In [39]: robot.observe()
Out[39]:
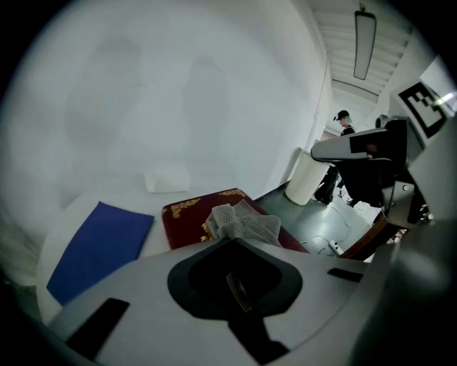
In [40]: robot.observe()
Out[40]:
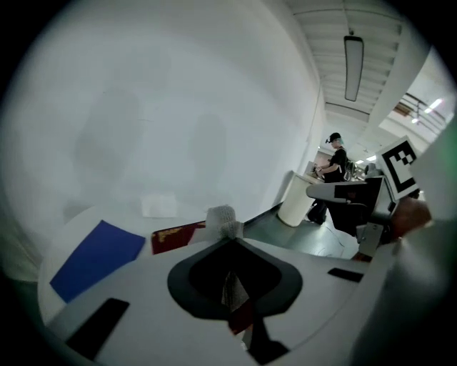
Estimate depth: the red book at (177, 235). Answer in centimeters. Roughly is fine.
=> 20
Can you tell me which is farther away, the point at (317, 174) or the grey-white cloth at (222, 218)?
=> point at (317, 174)
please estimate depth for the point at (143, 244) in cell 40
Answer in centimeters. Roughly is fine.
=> 19
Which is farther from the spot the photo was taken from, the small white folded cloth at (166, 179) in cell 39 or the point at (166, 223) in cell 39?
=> small white folded cloth at (166, 179) in cell 39
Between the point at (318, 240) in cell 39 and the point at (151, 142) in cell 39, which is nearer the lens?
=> point at (151, 142) in cell 39
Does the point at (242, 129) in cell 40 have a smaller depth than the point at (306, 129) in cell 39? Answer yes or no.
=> yes
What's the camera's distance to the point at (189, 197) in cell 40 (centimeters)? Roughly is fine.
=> 57
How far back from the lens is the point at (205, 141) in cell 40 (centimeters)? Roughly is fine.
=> 49
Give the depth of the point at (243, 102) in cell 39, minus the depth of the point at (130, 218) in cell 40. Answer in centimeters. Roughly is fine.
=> 24
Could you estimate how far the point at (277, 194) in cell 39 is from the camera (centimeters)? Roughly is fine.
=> 156
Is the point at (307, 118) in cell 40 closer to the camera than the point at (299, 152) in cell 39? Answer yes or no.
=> yes
